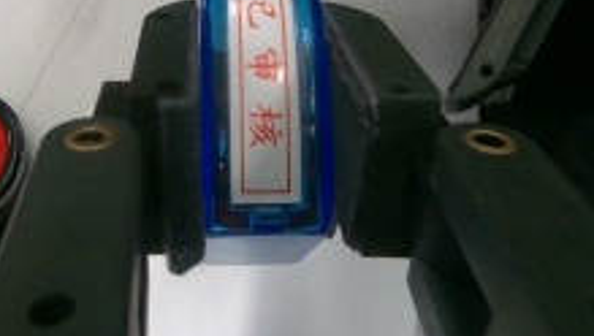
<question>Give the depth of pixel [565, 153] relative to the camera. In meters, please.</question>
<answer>About 0.325 m</answer>
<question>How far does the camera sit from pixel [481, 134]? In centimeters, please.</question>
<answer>About 8.5 cm</answer>
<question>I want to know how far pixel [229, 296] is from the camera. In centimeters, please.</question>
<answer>About 22.1 cm</answer>
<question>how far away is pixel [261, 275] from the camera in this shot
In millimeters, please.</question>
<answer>About 228 mm</answer>
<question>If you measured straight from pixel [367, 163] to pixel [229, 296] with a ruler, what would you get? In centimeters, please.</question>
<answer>About 14.6 cm</answer>
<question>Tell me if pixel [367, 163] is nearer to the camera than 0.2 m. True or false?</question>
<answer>True</answer>
